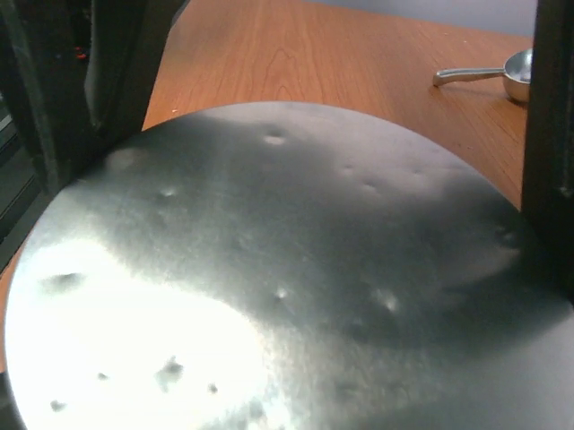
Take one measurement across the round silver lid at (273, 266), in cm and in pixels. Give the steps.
Real size ~ 8.1 cm
Endpoints: (18, 266), (549, 266)
Apparent size = 549 - 18 = 531 px
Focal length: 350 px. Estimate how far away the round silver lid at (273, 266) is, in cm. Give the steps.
Depth = focal length * real size / apparent size = 350 * 8.1 / 531 = 5.3 cm
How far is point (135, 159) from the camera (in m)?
0.066
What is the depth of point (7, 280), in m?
0.149
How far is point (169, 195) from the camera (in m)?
0.061
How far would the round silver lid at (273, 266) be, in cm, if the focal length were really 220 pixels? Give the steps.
Depth = focal length * real size / apparent size = 220 * 8.1 / 531 = 3.4 cm
